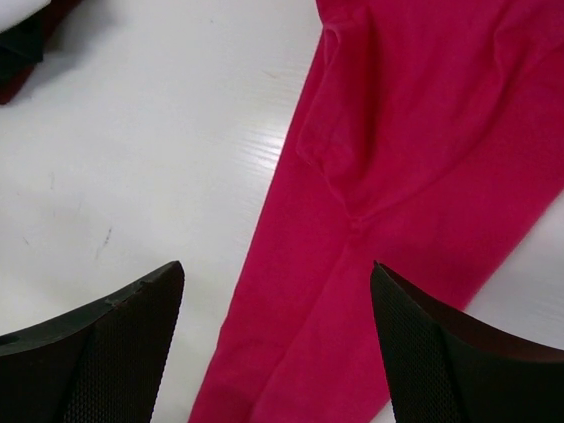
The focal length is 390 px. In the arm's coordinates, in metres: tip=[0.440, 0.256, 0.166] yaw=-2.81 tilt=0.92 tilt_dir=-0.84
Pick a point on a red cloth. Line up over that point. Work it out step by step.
Red cloth: at (402, 184)
Going straight down, the gripper lands at: (375, 241)
Gap right in the image ≈ 0.019 m
Gap up in the image ≈ 0.038 m
Image right, in the arm's axes = (cos(yaw), sin(yaw)) = (cos(-2.81), sin(-2.81)) = (-0.946, -0.326)
Image up, in the arm's axes = (-sin(yaw), cos(yaw)) = (0.326, -0.946)
Move = gap right × image right + gap up × image up = 0.019 × (-0.946, -0.326) + 0.038 × (0.326, -0.946) = (-0.006, -0.042) m
New position = tip + move = (0.440, 0.256) + (-0.006, -0.042) = (0.434, 0.214) m
Length of the move = √((-0.006)² + (-0.042)²) = 0.042 m
Already lined up (within 0.02 m)? 0.042 ≥ 0.02, so no
